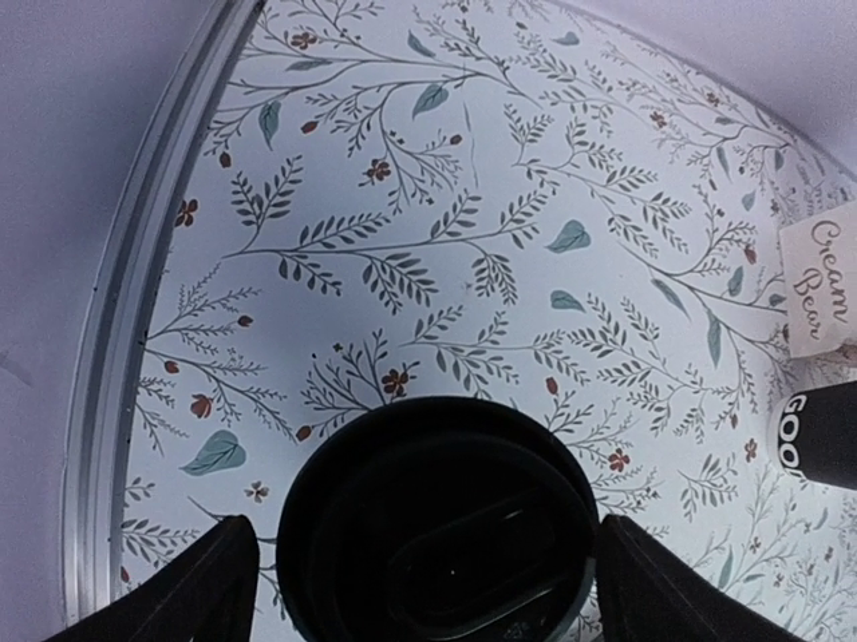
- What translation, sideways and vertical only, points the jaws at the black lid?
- right: 0.4 centimetres / up: 0.4 centimetres
